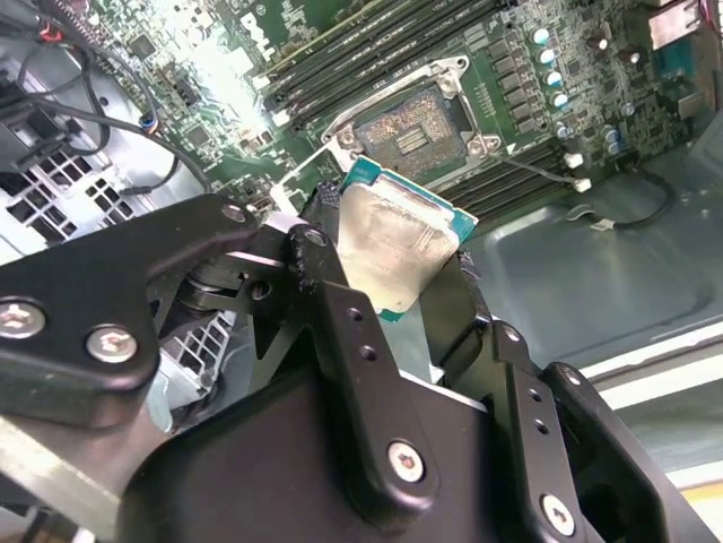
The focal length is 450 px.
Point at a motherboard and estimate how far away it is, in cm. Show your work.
Position in the image: (441, 89)
Endpoints: (159, 112), (700, 112)
Apparent span = 700 − 159 = 541 px
Actual span ≈ 32.9 cm
Distance from the camera = focal length × actual span / apparent span = 450 × 32.9 / 541 = 27.4 cm
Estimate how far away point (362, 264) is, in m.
0.15
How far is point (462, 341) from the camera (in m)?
0.13
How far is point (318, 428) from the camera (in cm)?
6.8
